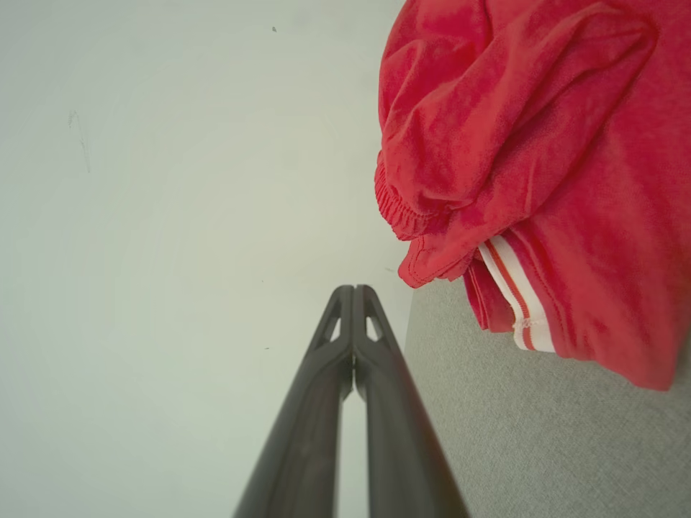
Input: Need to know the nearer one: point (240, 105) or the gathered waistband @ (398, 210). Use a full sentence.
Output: Between point (240, 105) and the gathered waistband @ (398, 210), the one closer to the camera is the gathered waistband @ (398, 210).
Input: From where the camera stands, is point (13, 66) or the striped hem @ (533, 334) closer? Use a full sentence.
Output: For point (13, 66) versus the striped hem @ (533, 334), closer to the camera is the striped hem @ (533, 334).
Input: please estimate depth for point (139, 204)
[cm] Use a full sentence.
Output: The depth of point (139, 204) is 53.4 cm.
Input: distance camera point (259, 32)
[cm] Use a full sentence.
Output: From the viewpoint of this photo, point (259, 32) is 48.2 cm away.
